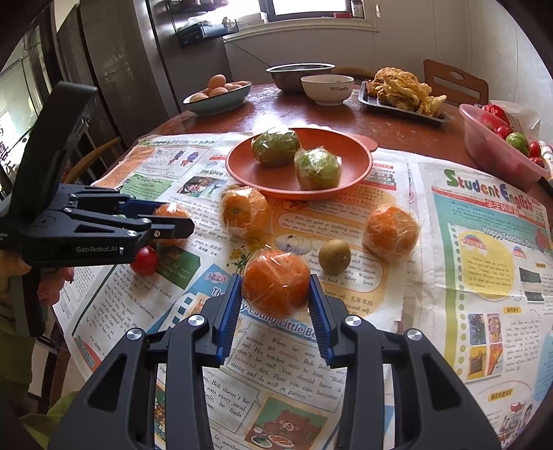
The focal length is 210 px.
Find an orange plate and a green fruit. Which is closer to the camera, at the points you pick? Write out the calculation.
Orange plate: at (275, 181), depth ≈ 22.1 cm
Green fruit: at (317, 168), depth ≈ 16.8 cm
Comparison: 16.8 < 22.1
Answer: green fruit
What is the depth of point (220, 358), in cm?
6.6
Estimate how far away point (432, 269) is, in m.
0.131
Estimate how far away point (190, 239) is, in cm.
18.9
